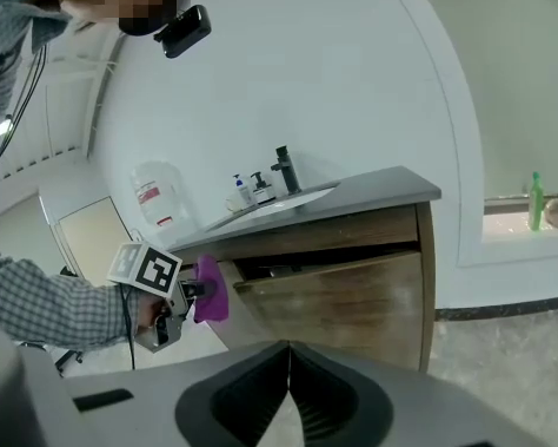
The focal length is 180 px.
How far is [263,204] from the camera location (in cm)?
82.8

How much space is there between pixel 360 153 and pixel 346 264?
0.52 meters

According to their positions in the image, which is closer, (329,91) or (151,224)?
(329,91)

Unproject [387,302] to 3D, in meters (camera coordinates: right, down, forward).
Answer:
(0.183, 0.127, 0.247)

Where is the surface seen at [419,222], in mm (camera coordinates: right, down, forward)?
(184, -7, 196)

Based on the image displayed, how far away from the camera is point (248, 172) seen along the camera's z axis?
2.940 ft

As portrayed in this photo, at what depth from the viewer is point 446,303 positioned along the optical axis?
0.58m

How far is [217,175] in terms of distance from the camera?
101.3 centimetres

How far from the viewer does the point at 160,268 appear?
228mm

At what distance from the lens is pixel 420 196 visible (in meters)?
0.17

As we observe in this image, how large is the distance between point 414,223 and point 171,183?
147.0 centimetres

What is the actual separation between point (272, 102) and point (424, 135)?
1.960 ft

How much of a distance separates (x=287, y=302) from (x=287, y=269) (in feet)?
0.23

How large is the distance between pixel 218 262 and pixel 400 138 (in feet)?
2.34

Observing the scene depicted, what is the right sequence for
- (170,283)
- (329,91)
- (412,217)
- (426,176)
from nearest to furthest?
(412,217) → (170,283) → (426,176) → (329,91)

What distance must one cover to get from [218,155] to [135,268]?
2.913 feet

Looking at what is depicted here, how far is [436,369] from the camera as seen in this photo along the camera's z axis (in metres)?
0.42

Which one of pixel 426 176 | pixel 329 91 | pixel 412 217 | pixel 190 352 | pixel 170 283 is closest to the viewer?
pixel 412 217

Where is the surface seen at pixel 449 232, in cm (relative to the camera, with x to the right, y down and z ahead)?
(65.3, 1.1, 52.2)

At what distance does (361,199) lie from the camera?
0.743ft

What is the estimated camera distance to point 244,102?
767mm

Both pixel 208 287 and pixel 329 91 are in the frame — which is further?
pixel 329 91
